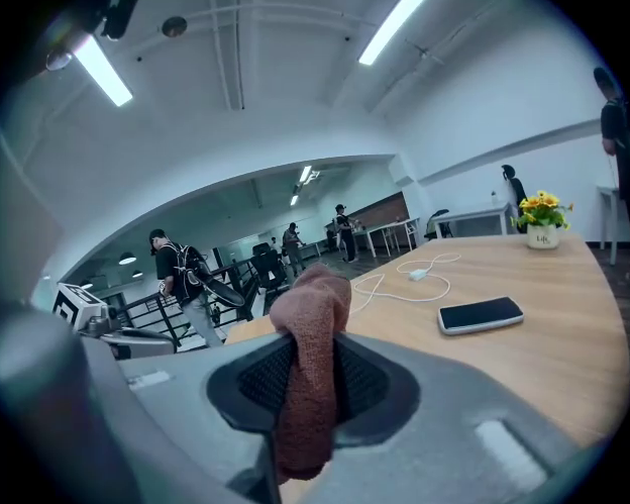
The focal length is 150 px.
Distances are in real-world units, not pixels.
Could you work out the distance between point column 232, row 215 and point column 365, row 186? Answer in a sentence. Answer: It's about 4.35 m.
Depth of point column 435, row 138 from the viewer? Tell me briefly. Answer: Somewhere near 1.88 m.
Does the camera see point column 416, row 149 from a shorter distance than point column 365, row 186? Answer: Yes
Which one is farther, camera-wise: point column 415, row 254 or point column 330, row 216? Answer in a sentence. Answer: That's point column 330, row 216.
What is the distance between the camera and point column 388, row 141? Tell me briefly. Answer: Close to 2.56 m.
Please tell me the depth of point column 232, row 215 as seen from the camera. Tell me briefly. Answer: Close to 4.73 m.
